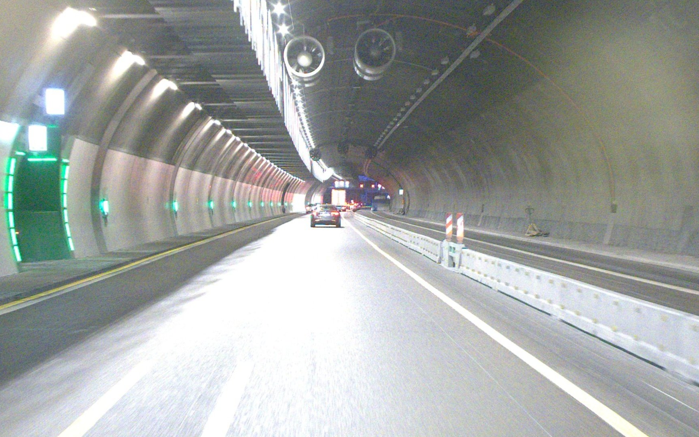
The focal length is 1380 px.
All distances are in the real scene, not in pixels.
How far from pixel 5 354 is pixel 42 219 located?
20061 mm

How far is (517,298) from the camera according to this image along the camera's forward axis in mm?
21696

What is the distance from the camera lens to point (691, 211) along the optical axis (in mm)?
40230

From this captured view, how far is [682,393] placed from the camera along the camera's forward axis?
36.3ft

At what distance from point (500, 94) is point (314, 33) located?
54.1ft

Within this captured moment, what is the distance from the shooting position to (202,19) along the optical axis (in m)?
28.6

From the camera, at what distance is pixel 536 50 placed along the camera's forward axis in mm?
48193

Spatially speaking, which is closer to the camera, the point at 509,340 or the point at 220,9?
the point at 509,340

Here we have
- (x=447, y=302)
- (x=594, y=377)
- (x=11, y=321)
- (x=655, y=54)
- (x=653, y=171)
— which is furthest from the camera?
(x=653, y=171)

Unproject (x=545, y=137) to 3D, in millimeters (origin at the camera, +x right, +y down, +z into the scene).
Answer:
(8845, -3633, 62371)

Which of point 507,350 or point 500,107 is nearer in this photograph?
point 507,350

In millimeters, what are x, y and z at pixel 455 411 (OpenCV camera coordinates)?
(770, 1399, 10074)

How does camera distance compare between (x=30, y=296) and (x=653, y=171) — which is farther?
(x=653, y=171)

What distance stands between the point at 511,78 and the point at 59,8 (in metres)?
34.4

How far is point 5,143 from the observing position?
26.2m

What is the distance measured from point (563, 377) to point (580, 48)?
32303 mm

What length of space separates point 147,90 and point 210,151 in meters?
26.8

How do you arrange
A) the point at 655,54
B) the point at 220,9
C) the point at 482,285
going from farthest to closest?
the point at 655,54 > the point at 220,9 > the point at 482,285

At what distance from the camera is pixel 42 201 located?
3367 cm

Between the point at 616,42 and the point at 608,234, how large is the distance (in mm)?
13309

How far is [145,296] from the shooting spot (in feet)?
71.4

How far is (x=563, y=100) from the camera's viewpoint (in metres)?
52.4

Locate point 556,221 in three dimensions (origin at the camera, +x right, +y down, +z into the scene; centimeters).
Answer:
(958, 15, 6397)
